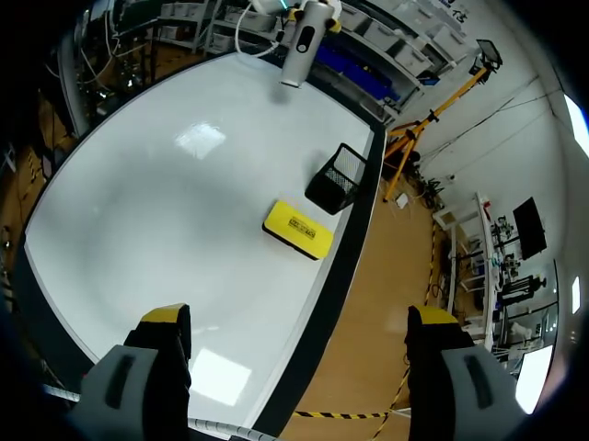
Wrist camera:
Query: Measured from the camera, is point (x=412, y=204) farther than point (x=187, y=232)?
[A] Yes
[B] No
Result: [A] Yes
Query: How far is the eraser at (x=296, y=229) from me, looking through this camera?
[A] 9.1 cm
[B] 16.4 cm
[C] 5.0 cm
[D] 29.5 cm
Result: [D] 29.5 cm
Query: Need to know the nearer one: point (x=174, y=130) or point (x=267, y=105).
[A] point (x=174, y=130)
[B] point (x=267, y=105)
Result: [A] point (x=174, y=130)
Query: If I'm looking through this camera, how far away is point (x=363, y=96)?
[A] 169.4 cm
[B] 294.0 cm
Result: [A] 169.4 cm
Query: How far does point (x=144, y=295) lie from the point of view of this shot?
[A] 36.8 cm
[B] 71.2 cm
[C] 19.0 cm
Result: [C] 19.0 cm
